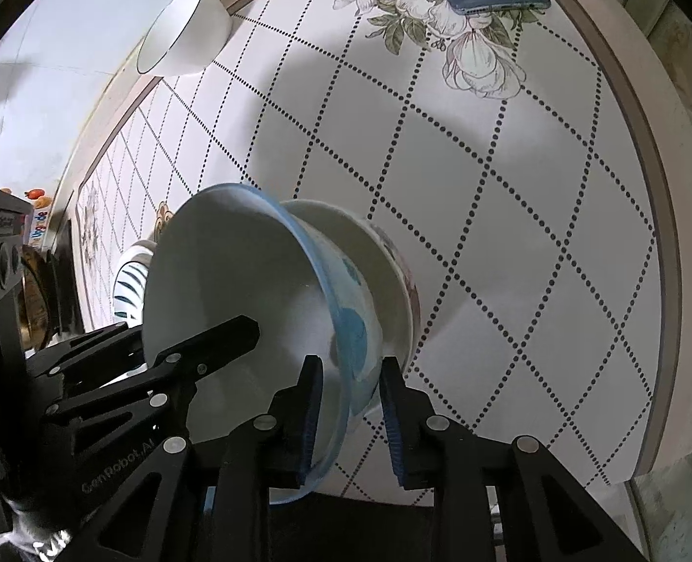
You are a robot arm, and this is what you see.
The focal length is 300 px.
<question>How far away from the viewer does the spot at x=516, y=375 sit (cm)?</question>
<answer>Roughly 15 cm.</answer>
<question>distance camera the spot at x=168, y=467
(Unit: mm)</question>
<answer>I'd estimate 54 mm.</answer>
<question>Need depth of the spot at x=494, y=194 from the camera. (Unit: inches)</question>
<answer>I'd say 6 in.</answer>
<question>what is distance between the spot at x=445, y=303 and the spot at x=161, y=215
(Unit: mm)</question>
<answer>Roughly 295 mm in a straight line.</answer>
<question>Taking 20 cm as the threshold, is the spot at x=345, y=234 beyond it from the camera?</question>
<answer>No.</answer>
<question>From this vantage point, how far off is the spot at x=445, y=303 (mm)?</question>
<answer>Maybe 165 mm.</answer>
